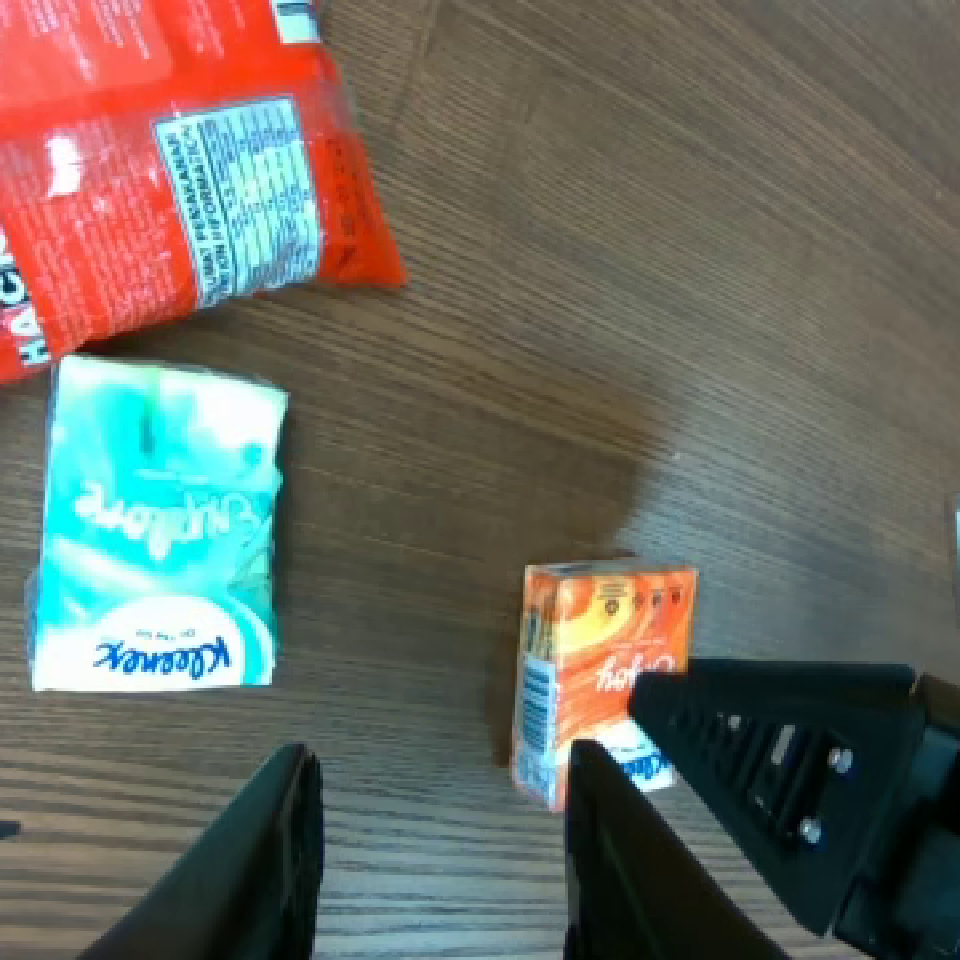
Give three numbers, x, y, z, in centimetres: the position of the green tissue pack relative to the camera, with axes x forward, y right, z up.
Answer: (18.8, -6.2, -0.8)
